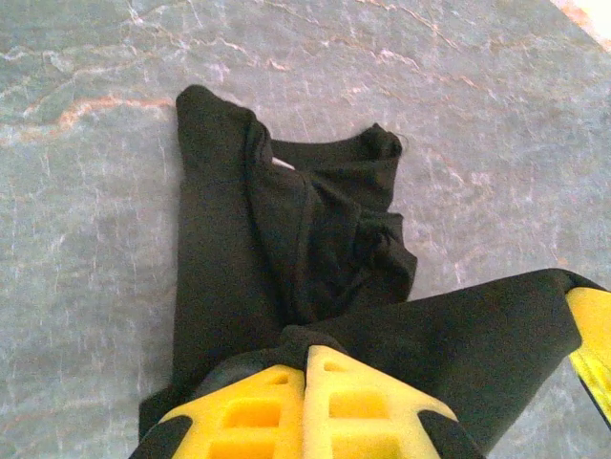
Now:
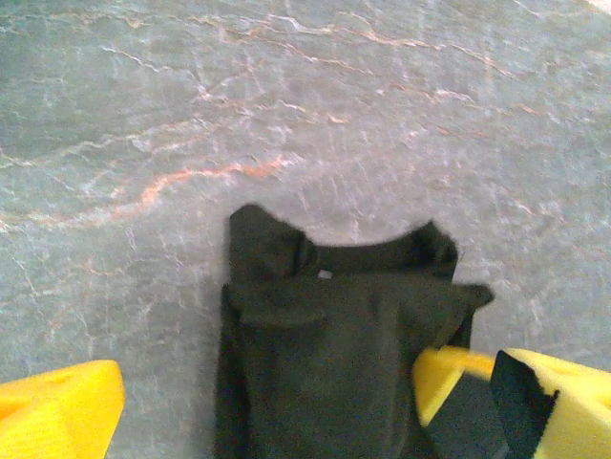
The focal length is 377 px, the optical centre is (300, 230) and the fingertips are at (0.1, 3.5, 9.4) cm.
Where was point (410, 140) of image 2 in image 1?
[351, 96]
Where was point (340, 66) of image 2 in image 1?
[286, 11]
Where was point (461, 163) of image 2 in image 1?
[400, 126]
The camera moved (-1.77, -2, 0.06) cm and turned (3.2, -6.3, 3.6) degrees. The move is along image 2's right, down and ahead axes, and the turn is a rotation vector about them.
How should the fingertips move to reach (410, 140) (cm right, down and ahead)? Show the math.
In image 1: (351, 96)
Lens distortion: small
Without the rotation = (351, 96) rotated by (-3.2, 6.3, -3.6) degrees = (385, 113)
Shift in y = 113 - 140 = -27 px
Pixels from centre = 113 - 230 = -117 px
Depth = (focal length * move down - pixels from centre * move ahead) / shift = (377 * (-2) - (-117) * 0.06) / (-27) = (-754 - (-7.02)) / (-27) = -746.98 / (-27) = 27.7 cm
Right of the camera = (x - centre x) * depth / focal length = (410 - 300) * 27.7 / 377 = 8.1 cm
Down from the camera = (y - centre y) * depth / focal length = (140 - 230) * 27.7 / 377 = -6.6 cm
Offset = (right, down, depth) - fingertips = (8.1, -6.6, 27.7) - (0.1, 3.5, 9.4) = (8.0, -10.1, 18.3) cm
Between the fingers? no
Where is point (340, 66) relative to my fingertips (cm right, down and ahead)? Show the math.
In image 1: (286, 11)
Lens distortion: small
Without the rotation = (286, 11) rotated by (-3.2, 6.3, -3.6) degrees = (315, 38)
Shift in y = 38 - 66 = -28 px
Pixels from centre = 38 - 230 = -192 px
Depth = (focal length * move down - pixels from centre * move ahead) / shift = (377 * (-2) - (-192) * 0.06) / (-28) = (-754 - (-11.52)) / (-28) = -742.48 / (-28) = 26.5 cm
Right of the camera = (x - centre x) * depth / focal length = (340 - 300) * 26.5 / 377 = 2.8 cm
Down from the camera = (y - centre y) * depth / focal length = (66 - 230) * 26.5 / 377 = -11.5 cm
Offset = (right, down, depth) - fingertips = (2.8, -11.5, 26.5) - (0.1, 3.5, 9.4) = (2.7, -15.0, 17.1) cm
Between the fingers? no
